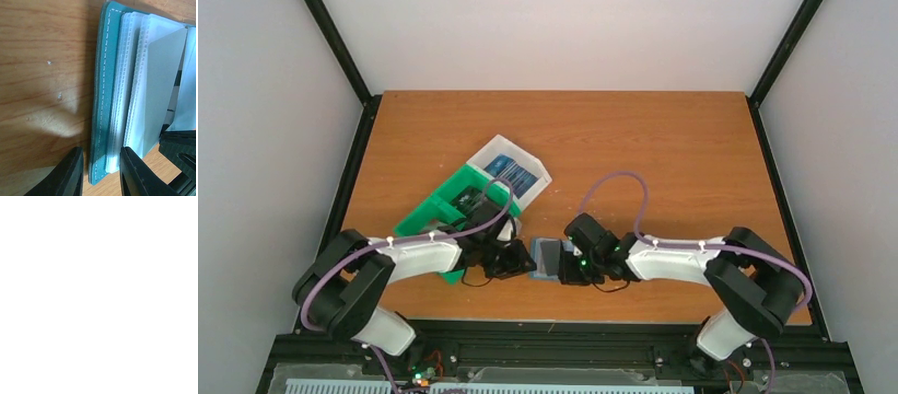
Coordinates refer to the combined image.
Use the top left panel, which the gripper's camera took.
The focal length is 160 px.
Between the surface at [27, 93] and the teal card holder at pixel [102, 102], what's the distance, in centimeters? Approx. 3.7 centimeters.
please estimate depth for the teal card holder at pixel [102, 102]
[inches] Approx. 3.3 inches.
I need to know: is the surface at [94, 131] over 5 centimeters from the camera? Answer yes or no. Yes.
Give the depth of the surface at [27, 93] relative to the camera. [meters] Approx. 0.068 meters.
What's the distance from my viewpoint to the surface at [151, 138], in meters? Approx. 0.120 meters.
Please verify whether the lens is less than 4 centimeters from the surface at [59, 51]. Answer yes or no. No.
